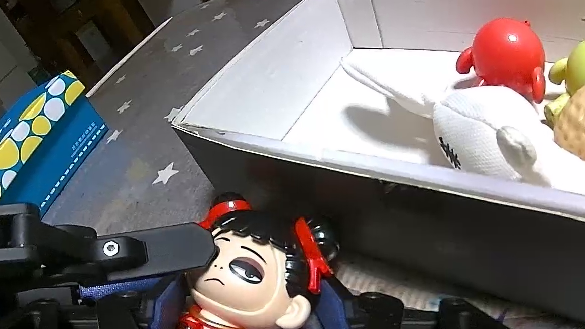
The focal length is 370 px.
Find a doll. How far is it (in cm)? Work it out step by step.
Position in the image: (249, 277)
Edge pixels: (188, 280), (311, 309)
Apparent size = √((311 - 188)² + (309 - 280)²) = 126 px
True size ≈ 4.6 cm
Distance = focal length × true size / apparent size = 370 × 4.6 / 126 = 13.5 cm
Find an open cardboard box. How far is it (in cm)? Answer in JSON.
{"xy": [450, 241], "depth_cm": 11.7}
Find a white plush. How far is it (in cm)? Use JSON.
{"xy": [480, 136], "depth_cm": 13.2}
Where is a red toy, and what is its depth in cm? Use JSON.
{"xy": [505, 51], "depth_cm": 16.3}
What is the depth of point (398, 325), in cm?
7.8
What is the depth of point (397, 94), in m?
0.18
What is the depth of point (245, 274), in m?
0.13
